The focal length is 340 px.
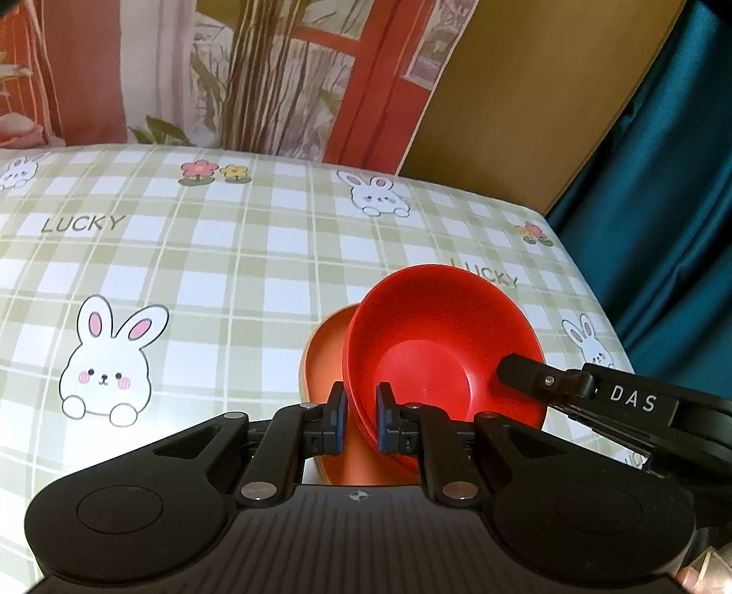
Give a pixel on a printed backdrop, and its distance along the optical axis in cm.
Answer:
[228, 68], 28.7 cm

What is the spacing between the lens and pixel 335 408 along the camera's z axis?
0.110 metres

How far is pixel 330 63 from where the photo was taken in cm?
30.0

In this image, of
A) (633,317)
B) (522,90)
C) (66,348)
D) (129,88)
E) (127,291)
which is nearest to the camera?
(66,348)

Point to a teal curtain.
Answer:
(663, 205)

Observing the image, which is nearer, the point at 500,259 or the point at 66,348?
the point at 66,348

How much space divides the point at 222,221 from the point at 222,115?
0.175 meters

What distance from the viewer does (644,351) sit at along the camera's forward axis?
398mm

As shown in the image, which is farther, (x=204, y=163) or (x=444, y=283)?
(x=204, y=163)

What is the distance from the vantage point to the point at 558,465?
61mm

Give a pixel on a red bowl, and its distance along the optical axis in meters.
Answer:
(435, 357), 0.210 meters

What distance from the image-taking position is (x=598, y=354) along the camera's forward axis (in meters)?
0.333

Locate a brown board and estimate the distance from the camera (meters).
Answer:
[525,92], 0.342 meters

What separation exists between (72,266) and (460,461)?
0.278 metres

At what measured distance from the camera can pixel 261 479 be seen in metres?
0.063

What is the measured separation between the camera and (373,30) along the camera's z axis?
10.70 inches

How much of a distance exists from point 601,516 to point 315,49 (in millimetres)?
400

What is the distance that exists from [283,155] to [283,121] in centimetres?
5.0

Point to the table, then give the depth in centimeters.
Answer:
(228, 255), 25.1 centimeters

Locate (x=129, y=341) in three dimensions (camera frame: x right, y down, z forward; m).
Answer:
(-0.142, 0.021, 0.184)

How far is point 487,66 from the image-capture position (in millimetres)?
322

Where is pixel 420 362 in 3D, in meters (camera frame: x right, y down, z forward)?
(0.039, 0.033, 0.206)

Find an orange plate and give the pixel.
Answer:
[322,360]
